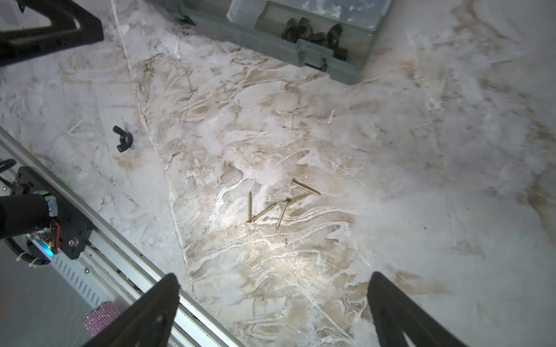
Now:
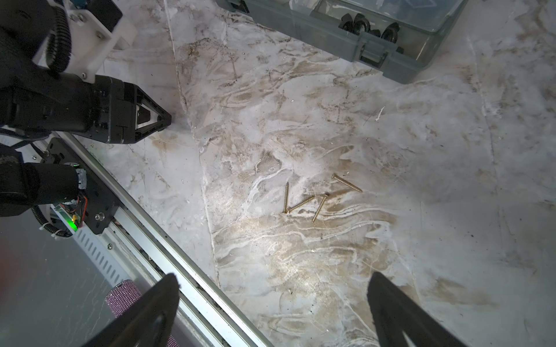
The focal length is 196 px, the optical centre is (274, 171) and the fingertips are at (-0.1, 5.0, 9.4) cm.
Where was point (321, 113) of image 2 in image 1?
[276, 120]
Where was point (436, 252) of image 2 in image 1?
[393, 247]
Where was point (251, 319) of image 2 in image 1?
[228, 328]
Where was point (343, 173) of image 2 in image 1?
[302, 178]
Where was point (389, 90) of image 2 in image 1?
[338, 91]
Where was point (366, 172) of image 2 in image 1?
[322, 175]
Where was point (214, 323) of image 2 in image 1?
[193, 334]
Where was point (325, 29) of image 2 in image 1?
[265, 38]
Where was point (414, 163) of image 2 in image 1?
[367, 162]
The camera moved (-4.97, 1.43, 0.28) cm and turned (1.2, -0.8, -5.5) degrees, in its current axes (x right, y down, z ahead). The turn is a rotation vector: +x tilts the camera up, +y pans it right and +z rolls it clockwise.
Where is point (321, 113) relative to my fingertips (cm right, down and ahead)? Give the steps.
In image 1: (276, 120)
Lens distortion: small
Corrected for the turn = (276, 120) rotated by (-1.2, 0.8, 5.5) degrees = (283, 125)
Shift in x = 283 - 321 = -38 px
Pixels from centre = 283 - 274 = 9 px
Depth = (focal length * move right - pixels from centre * move ahead) / shift = (196 * (-4.97) - 9 * 0.28) / (-38) = (-974.12 - 2.52) / (-38) = -976.64 / (-38) = 25.7 cm
Right of the camera ≈ 6.3 cm
Down from the camera ≈ -7.2 cm
From the fingertips = (right, down, depth) - fingertips = (6.3, -7.2, 25.7) - (-0.1, 5.0, 9.4) = (6.4, -12.2, 16.3) cm
Would the fingertips close on that exact spot? no
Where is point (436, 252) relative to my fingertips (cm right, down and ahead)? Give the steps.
In image 1: (393, 247)
Lens distortion: small
Corrected for the turn = (393, 247) rotated by (-1.2, 0.8, 5.5) degrees = (390, 264)
Shift in x = 390 - 436 = -46 px
Pixels from centre = 390 - 274 = 116 px
Depth = (focal length * move right - pixels from centre * move ahead) / shift = (196 * (-4.97) - 116 * 0.28) / (-46) = (-974.12 - 32.48) / (-46) = -1006.6 / (-46) = 21.9 cm
Right of the camera ≈ 18.2 cm
Down from the camera ≈ 8.6 cm
From the fingertips = (right, down, depth) - fingertips = (18.2, 8.6, 21.9) - (-0.1, 5.0, 9.4) = (18.3, 3.6, 12.5) cm
Would the fingertips close on that exact spot? no
